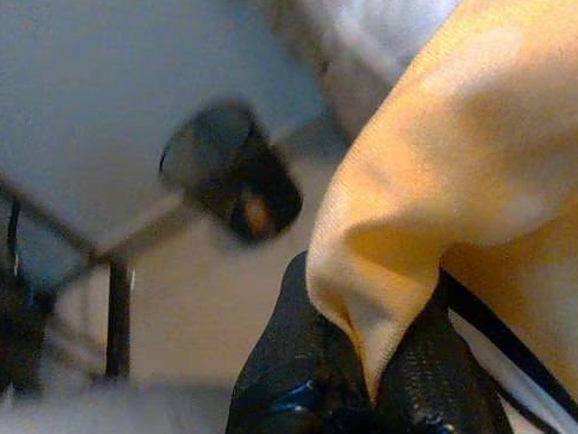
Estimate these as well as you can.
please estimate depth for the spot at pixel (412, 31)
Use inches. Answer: approximately 13.3in
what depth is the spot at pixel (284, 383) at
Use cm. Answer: approximately 5.8cm
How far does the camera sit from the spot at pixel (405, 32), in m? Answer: approximately 0.346m
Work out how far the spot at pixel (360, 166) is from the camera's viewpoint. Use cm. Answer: approximately 6.1cm
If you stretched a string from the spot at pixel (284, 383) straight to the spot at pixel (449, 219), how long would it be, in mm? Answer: approximately 29mm
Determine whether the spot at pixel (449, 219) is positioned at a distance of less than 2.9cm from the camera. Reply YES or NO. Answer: NO
